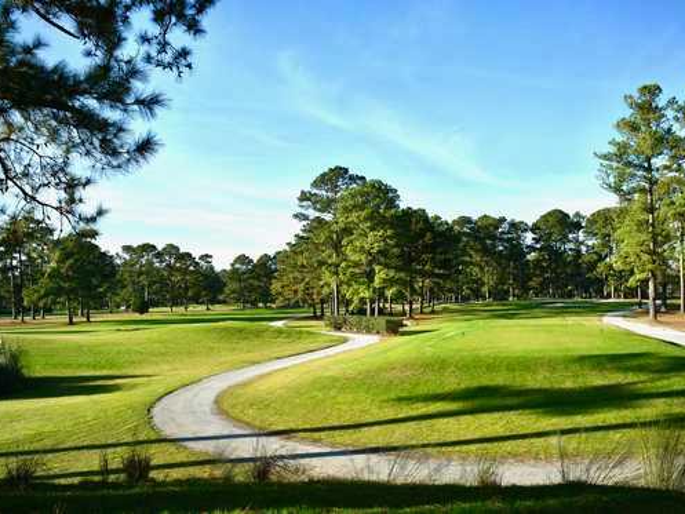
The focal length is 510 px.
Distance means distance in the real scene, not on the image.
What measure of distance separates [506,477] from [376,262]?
4020 cm

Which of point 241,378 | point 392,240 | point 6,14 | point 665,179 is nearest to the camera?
point 6,14

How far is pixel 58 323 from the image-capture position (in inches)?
2365

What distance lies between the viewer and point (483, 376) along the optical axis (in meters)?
14.1

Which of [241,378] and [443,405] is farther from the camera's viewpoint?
[241,378]

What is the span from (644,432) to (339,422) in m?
6.81

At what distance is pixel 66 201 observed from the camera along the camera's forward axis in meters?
9.17

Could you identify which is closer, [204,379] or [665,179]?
[204,379]

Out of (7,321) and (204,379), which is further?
(7,321)

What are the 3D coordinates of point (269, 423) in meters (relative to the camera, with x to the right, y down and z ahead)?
(-1.85, 4.25, 13.15)

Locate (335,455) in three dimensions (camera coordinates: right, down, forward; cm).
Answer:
(-13, 398, 1027)

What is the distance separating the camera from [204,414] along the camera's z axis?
47.3 feet

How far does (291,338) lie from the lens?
3595 cm

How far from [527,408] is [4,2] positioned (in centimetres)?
1238

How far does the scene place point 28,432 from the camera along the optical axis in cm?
1316

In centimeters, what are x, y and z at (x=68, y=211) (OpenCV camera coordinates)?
(-478, -79, 917)

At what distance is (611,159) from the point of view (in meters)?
38.4

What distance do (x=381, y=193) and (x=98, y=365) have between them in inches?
1166

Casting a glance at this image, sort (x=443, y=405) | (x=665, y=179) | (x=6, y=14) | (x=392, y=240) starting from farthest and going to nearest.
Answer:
(x=392, y=240) → (x=665, y=179) → (x=443, y=405) → (x=6, y=14)

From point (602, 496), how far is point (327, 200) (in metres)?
50.5

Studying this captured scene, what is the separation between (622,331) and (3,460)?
19.3 m

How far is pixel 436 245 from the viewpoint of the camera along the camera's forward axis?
57.3 metres

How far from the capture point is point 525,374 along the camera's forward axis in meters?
13.8
